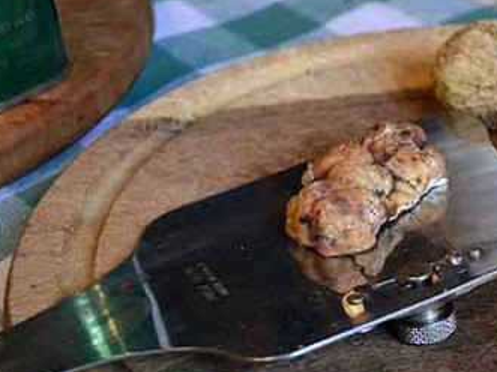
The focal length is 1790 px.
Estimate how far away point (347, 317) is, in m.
0.455
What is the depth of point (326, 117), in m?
0.563
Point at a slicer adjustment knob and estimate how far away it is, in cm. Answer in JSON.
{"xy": [427, 326], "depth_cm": 46.7}
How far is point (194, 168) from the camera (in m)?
0.537
